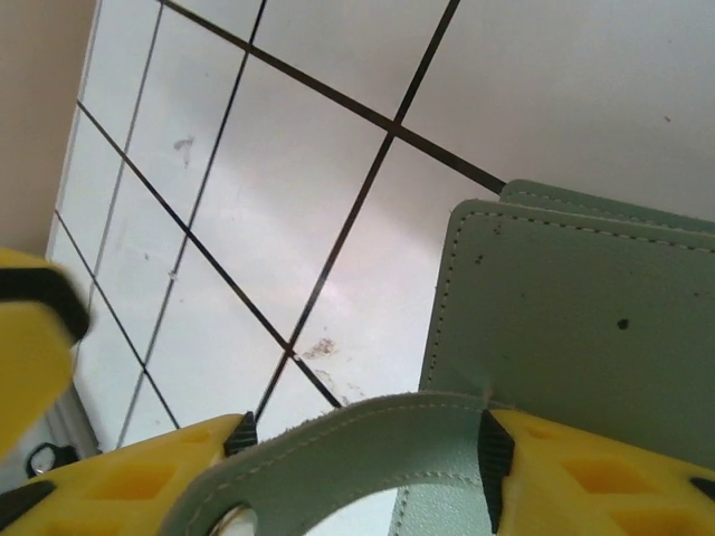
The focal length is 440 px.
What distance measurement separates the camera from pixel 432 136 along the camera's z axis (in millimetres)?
143

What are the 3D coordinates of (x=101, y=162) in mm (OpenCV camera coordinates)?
(-188, -81, 322)

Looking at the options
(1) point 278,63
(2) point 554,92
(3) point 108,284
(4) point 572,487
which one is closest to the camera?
(4) point 572,487

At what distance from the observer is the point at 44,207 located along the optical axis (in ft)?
1.403

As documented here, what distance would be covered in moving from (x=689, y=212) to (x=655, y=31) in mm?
44

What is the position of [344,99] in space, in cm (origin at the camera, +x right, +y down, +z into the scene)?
(-0.5, -6.6, 16.7)

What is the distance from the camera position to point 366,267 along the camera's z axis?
6.35 inches

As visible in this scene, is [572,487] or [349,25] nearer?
[572,487]

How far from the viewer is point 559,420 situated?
9.0 centimetres

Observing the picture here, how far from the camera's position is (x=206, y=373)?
232 mm

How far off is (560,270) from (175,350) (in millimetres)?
225

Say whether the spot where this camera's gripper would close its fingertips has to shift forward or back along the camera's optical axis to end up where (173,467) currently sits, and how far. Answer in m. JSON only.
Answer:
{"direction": "back", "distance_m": 0.024}

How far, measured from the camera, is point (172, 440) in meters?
0.076

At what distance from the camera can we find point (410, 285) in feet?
0.490

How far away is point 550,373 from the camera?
0.296 feet

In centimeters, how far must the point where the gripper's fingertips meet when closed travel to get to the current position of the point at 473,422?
2.3

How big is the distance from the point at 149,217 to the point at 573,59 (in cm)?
24.5

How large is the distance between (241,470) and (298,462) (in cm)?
1.0

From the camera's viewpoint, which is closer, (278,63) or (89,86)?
(278,63)

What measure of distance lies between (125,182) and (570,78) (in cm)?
27.7

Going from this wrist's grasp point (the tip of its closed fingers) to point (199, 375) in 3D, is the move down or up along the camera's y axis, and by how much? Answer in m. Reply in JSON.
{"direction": "down", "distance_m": 0.021}

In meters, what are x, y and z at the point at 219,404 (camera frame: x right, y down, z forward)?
(-0.070, 0.068, 0.225)

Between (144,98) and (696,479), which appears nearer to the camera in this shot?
(696,479)

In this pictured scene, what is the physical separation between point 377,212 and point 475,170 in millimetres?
39

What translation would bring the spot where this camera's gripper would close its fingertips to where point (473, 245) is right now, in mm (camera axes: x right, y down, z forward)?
(23, -40, 2)

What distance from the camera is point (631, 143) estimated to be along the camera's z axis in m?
0.107

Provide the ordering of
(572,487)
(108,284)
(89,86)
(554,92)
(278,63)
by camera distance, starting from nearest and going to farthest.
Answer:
1. (572,487)
2. (554,92)
3. (278,63)
4. (108,284)
5. (89,86)
